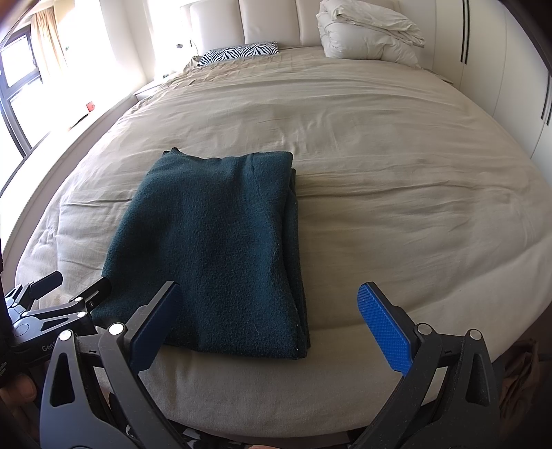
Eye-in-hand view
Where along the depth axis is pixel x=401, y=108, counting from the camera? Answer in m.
0.445 meters
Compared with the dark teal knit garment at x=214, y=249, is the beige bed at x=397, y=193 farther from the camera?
yes
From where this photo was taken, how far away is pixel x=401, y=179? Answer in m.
0.277 meters
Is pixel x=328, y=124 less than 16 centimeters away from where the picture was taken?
no
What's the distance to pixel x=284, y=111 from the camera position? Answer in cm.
45.0 centimeters
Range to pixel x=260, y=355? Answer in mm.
138 millimeters
